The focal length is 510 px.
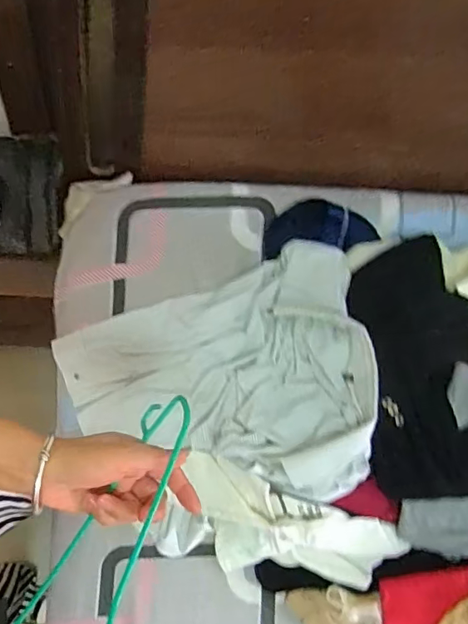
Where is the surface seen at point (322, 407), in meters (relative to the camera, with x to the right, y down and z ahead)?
(0.131, 0.154, 0.806)

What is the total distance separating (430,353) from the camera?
33.70 inches

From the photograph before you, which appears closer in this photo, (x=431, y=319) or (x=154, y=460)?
(x=154, y=460)

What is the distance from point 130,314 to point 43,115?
1.376 ft

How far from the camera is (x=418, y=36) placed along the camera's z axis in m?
0.893

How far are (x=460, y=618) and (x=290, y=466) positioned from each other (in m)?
0.330

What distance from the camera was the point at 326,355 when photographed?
83.3 centimetres

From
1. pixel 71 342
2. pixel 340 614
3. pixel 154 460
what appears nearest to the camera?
pixel 154 460

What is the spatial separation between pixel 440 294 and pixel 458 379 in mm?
153

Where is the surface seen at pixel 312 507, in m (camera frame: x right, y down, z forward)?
(0.115, 0.293, 0.738)

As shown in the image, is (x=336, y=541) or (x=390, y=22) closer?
(x=336, y=541)

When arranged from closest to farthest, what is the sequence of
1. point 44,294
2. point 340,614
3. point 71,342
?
point 340,614
point 71,342
point 44,294

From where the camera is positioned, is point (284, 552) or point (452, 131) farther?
point (452, 131)

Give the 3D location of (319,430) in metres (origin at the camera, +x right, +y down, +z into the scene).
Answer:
(0.124, 0.186, 0.782)

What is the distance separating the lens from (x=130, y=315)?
0.882m

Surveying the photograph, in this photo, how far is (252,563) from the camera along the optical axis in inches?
29.70

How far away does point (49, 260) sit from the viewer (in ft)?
3.162

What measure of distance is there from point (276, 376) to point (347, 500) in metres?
0.221

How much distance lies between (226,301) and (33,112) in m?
0.513

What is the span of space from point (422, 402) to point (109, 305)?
0.556 metres

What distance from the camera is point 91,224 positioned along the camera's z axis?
3.098 ft

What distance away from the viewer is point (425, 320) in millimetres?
876

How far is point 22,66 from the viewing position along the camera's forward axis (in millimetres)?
929
